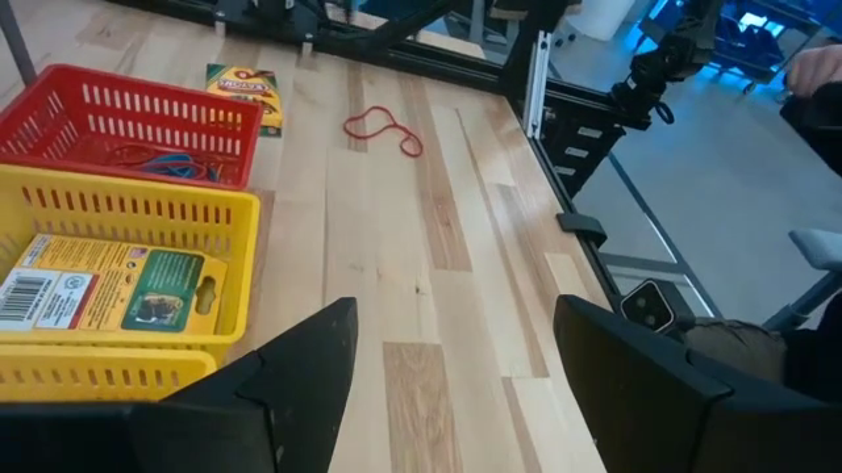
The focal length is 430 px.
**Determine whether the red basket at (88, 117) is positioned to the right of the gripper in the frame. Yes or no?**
no

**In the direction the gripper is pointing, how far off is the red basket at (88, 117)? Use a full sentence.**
In the pointing direction, the distance still to close between the jaws and the red basket at (88, 117) is 25.9 cm.

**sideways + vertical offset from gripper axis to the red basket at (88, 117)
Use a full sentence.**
Aligning the claw with the red basket at (88, 117) in the gripper's frame takes 28.4 cm to the left and 3.3 cm up.

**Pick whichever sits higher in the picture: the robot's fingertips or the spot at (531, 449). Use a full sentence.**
The robot's fingertips are higher in the picture.

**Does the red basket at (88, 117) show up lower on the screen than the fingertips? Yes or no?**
No.

